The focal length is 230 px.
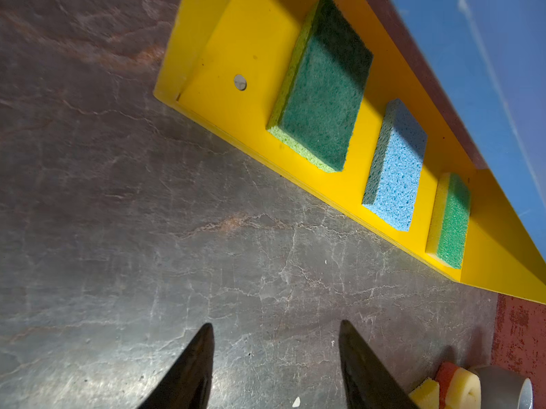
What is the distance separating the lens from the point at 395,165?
0.25 meters

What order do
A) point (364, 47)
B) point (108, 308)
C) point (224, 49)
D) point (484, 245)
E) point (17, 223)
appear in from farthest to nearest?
point (484, 245)
point (364, 47)
point (224, 49)
point (108, 308)
point (17, 223)

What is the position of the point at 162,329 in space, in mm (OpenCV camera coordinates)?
(-71, 75, 150)

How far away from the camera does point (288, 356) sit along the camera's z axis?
20.4 centimetres

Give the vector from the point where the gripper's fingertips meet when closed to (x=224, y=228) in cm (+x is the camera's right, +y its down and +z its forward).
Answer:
(-3.7, -3.4, 7.7)

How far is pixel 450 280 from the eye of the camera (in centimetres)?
39.4

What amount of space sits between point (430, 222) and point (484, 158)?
0.27m

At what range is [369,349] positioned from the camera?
0.250 ft

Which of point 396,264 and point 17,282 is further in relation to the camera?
point 396,264

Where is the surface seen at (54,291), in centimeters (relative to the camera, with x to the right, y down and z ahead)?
(-11.3, 4.2, 12.2)

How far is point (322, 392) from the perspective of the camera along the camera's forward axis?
22.9 centimetres

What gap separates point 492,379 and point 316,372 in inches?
15.89

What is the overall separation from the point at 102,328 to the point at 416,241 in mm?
337

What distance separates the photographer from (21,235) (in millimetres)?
115

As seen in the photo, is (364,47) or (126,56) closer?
(126,56)

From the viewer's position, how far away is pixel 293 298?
0.681 ft

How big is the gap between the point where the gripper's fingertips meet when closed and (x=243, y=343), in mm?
102

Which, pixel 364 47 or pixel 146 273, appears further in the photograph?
pixel 364 47

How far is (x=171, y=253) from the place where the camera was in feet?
0.50

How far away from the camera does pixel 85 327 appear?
0.13 meters

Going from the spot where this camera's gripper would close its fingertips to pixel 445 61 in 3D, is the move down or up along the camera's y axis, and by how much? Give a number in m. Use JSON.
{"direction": "up", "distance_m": 0.087}

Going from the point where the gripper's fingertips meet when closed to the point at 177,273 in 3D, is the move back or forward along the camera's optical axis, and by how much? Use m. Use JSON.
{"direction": "forward", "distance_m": 0.060}

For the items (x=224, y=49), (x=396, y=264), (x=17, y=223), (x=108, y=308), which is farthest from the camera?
(x=396, y=264)

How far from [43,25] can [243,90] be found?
10.6 centimetres

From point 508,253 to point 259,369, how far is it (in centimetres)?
41.3

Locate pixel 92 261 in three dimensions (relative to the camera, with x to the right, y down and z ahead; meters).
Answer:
(-0.100, 0.030, 0.130)

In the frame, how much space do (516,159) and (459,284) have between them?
441 mm
